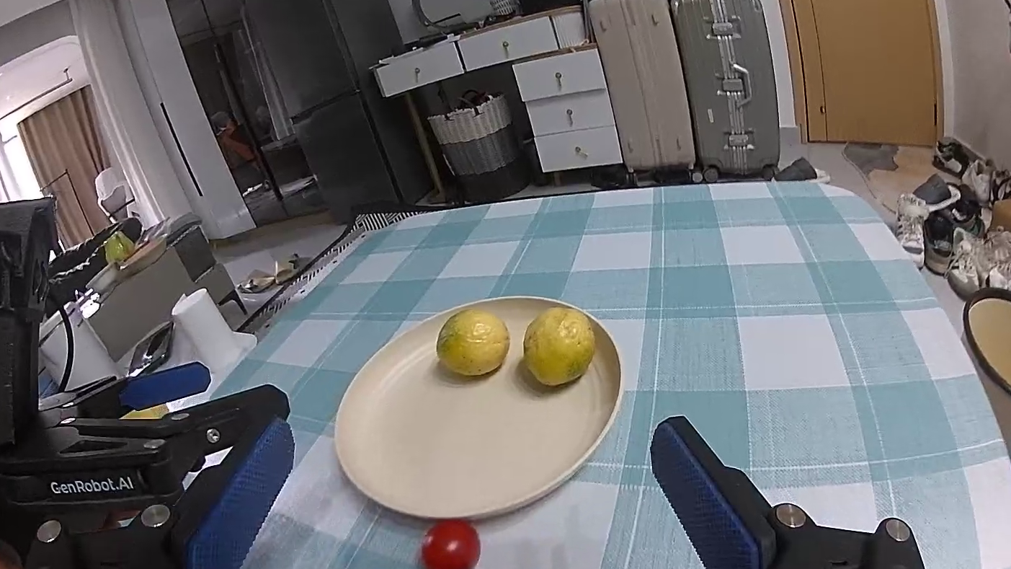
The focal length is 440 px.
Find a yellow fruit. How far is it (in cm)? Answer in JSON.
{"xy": [558, 340], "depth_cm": 26.6}
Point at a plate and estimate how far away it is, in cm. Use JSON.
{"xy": [434, 443], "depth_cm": 28.0}
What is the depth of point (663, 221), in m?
0.439
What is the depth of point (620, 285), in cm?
37.0
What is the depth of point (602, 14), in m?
1.287
